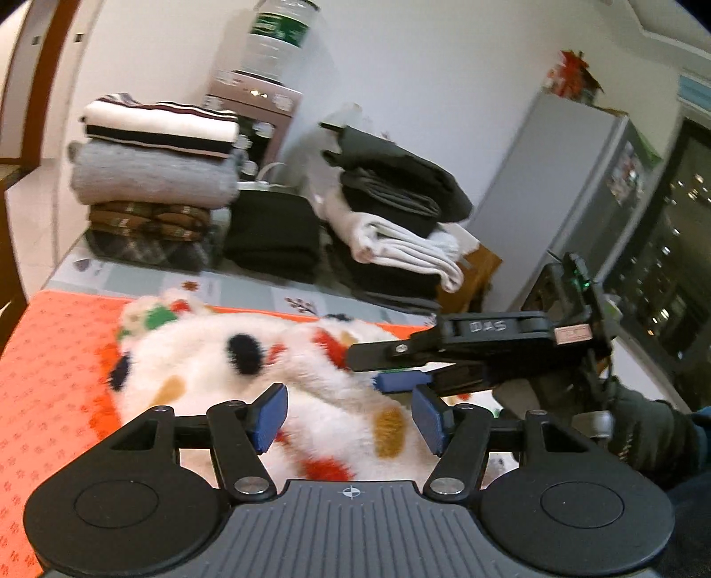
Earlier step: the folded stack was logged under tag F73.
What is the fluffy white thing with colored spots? It is a fluffy white fabric item with red, black and tan spots.
Between the grey fridge at (569, 178) and point (346, 34), how far is it (cm)? Number only. 105.3
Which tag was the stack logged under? Tag F73
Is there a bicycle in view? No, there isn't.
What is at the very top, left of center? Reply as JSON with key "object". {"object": "water bottle"}
What distance is the grey fridge at (569, 178) from the camera at (cm)? Number only. 110.9
How far does the camera sit from point (454, 253) (cm)? Number only. 78.4
Does point (346, 34) or point (500, 82) sit farther from the camera? point (500, 82)
